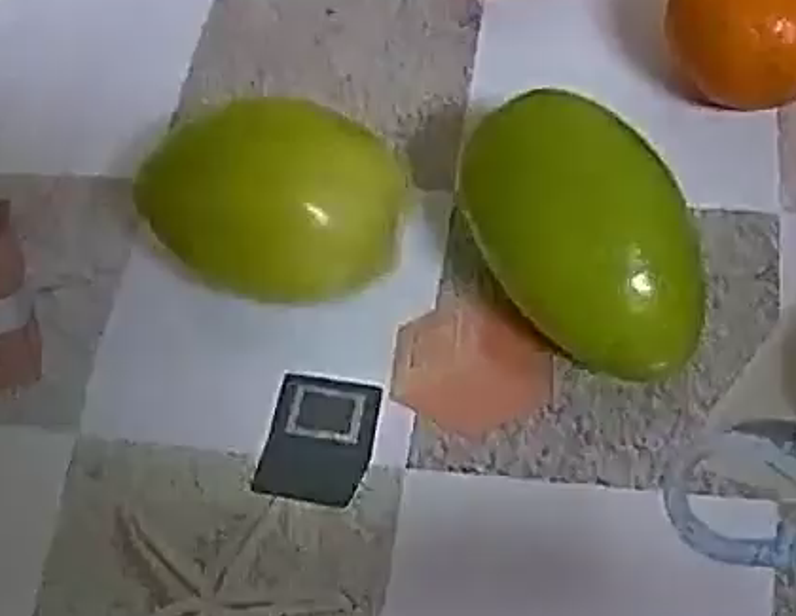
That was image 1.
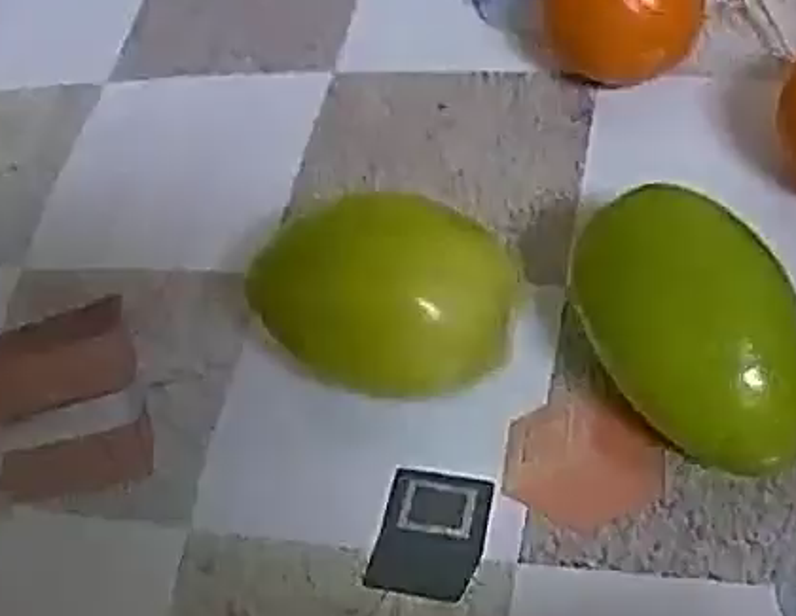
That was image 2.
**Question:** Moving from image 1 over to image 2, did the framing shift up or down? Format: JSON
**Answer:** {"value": "up"}

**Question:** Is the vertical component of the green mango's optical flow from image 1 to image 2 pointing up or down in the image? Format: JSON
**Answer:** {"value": "down"}

